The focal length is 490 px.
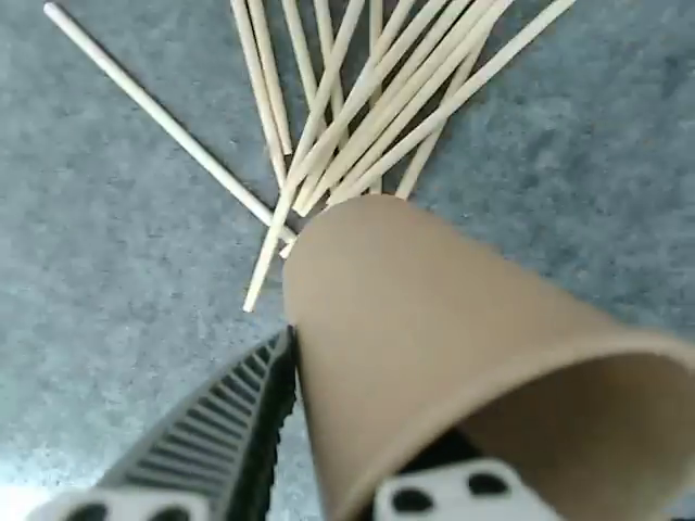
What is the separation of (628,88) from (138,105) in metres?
0.195

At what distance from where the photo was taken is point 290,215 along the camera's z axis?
0.712 feet

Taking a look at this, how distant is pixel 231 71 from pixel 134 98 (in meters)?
0.043

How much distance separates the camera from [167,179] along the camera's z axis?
0.227 metres

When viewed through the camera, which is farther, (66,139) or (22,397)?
(22,397)

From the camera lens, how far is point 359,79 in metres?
0.189

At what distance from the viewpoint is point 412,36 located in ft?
0.592

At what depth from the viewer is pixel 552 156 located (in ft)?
0.643

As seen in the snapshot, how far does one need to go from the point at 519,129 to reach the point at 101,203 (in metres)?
0.189

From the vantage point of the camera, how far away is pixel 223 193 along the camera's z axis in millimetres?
223

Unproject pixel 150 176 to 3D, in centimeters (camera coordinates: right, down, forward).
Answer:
(-8.6, -3.7, 22.8)

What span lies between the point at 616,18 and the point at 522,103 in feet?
0.136

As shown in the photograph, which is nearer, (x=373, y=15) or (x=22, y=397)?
(x=373, y=15)

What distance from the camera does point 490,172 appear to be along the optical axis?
7.84 inches

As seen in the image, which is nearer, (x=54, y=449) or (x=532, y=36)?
(x=532, y=36)

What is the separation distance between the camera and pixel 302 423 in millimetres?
255

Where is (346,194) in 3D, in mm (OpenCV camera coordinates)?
(4, -25, 204)
